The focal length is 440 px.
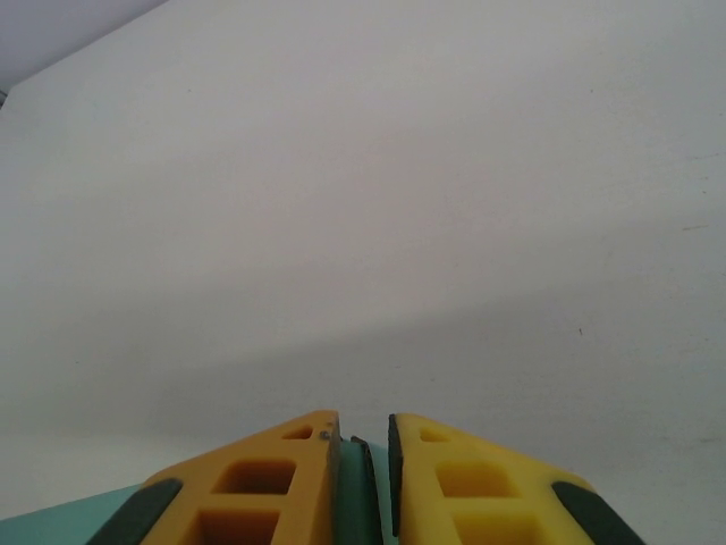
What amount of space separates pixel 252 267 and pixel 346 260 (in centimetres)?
6.8

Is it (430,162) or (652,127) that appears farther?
(430,162)

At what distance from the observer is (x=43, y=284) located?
0.39 metres

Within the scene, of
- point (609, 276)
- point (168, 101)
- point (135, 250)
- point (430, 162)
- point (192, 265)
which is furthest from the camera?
point (168, 101)

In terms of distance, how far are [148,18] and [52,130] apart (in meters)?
0.17

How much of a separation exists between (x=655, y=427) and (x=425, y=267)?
0.11 m

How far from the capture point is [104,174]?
416 mm

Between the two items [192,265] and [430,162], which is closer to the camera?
[430,162]

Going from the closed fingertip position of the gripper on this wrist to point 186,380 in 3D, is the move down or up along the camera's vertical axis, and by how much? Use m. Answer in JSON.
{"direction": "down", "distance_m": 0.030}

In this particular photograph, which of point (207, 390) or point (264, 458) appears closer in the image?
point (264, 458)

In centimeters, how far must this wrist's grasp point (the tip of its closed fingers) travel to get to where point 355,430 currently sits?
11.8

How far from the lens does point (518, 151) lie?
8.73 inches

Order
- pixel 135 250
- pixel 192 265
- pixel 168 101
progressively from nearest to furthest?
pixel 192 265 → pixel 135 250 → pixel 168 101

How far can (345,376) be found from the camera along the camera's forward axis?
0.22 m

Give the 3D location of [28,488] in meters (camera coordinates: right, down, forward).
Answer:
(-0.227, 0.146, 0.296)

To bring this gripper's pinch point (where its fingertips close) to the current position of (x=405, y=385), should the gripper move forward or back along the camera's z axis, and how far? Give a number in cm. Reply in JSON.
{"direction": "forward", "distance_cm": 10.9}

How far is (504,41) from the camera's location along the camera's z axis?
0.833 ft

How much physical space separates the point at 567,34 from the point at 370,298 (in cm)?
17.6

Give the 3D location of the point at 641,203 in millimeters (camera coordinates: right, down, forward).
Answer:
(117, -29, 185)

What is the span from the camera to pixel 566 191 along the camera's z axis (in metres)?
0.20

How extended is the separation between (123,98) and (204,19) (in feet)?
0.39

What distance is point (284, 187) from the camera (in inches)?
11.50

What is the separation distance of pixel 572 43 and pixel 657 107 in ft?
0.20

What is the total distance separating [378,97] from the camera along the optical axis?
0.932 feet

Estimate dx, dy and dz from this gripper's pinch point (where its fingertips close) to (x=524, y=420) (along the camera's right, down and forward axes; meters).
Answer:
(0.062, 0.023, 0.081)

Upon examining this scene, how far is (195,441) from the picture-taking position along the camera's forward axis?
0.25m

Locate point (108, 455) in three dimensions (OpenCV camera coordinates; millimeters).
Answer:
(-160, 115, 274)
